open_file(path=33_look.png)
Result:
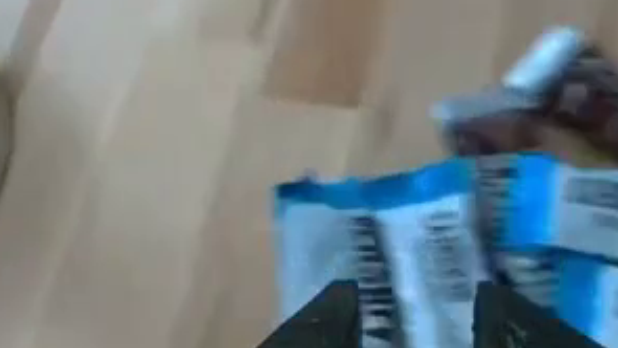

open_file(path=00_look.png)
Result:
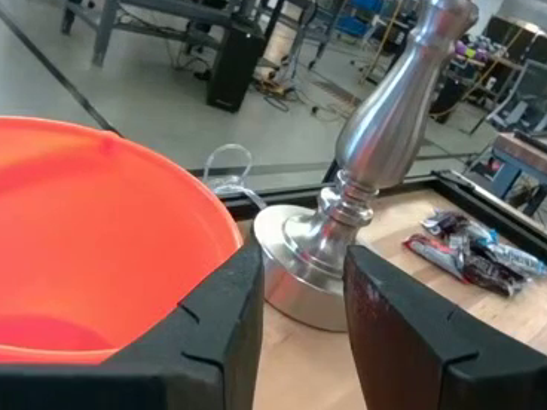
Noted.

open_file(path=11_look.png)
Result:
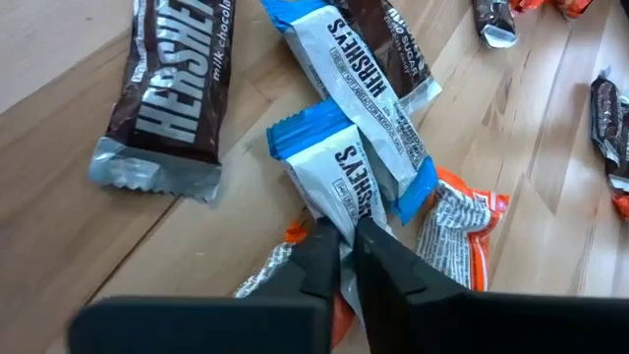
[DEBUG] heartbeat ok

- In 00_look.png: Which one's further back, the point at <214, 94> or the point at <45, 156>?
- the point at <214, 94>
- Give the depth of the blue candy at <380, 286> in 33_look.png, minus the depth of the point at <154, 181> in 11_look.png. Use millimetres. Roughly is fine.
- 124 mm
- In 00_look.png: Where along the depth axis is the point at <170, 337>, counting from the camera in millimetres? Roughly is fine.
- 65 mm
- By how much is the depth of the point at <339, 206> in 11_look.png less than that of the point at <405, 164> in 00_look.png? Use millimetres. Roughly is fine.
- 258 mm
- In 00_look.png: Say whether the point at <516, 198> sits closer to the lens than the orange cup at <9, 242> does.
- no
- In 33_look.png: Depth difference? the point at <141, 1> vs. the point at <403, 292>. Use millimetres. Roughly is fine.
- 88 mm
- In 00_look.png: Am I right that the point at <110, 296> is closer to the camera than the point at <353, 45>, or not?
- yes
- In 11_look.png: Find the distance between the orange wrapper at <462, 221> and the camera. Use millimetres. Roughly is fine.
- 126 mm
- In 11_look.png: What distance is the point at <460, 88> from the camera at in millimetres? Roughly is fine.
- 143 mm
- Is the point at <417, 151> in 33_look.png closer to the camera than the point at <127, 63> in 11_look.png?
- no
